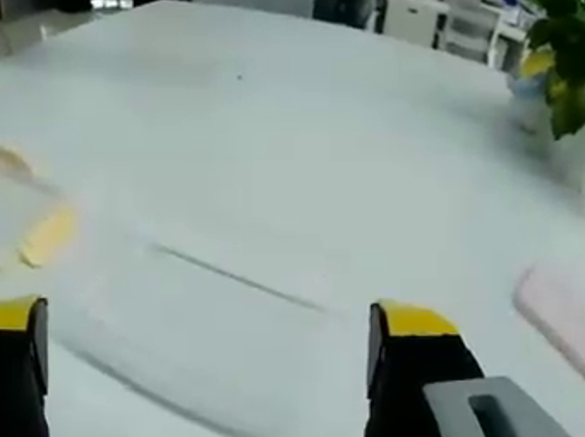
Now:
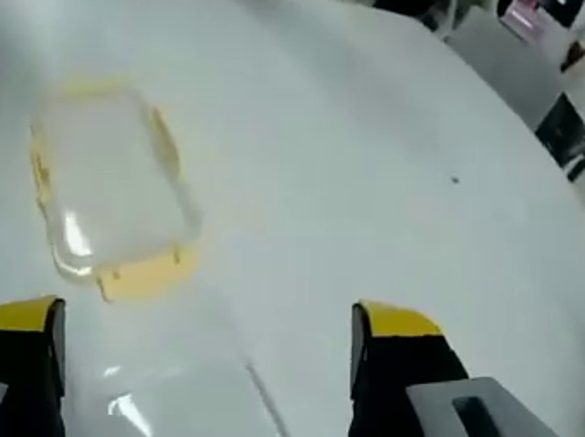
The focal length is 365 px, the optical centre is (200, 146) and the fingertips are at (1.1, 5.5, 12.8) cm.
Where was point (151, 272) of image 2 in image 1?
[51, 232]
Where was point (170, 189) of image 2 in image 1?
[33, 187]
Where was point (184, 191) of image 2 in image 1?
[43, 183]
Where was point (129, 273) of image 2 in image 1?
[37, 239]
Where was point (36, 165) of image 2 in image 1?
out of view
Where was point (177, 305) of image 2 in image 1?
[82, 241]
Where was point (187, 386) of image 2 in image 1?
[124, 280]
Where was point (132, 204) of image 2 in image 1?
[14, 207]
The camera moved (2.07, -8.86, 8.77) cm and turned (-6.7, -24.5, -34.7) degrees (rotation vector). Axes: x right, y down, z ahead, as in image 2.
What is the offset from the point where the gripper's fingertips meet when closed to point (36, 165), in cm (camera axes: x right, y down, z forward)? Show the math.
In image 1: out of view, so can't triangulate
Depth ≈ 25.2 cm
Right of the camera ≈ -12.2 cm
Down from the camera ≈ 1.4 cm
From the fingertips = (right, down, depth) - fingertips = (-12.2, 1.4, 25.2) - (1.1, 5.5, 12.8) = (-13.3, -4.1, 12.4) cm
Between the fingers? no
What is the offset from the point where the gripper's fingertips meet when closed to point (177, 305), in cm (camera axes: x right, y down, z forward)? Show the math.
In image 1: (82, 241)
Lens distortion: too large to triangulate
Depth ≈ 21.5 cm
Right of the camera ≈ -1.5 cm
Down from the camera ≈ 10.1 cm
From the fingertips = (right, down, depth) - fingertips = (-1.5, 10.1, 21.5) - (1.1, 5.5, 12.8) = (-2.6, 4.6, 8.7) cm
Between the fingers? no
